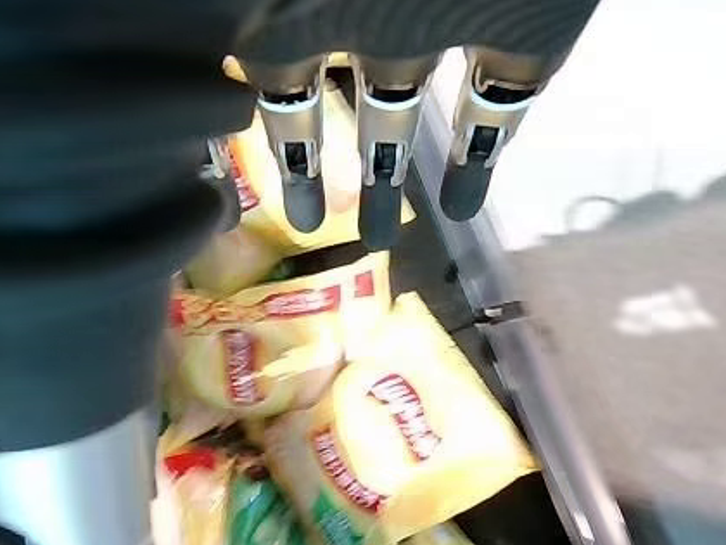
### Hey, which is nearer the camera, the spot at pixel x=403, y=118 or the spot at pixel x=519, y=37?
the spot at pixel x=519, y=37

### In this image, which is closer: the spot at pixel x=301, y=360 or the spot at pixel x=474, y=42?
the spot at pixel x=474, y=42

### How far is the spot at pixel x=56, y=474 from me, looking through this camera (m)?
0.060m

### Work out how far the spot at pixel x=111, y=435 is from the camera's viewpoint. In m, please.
0.062m

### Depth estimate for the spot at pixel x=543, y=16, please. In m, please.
0.088m

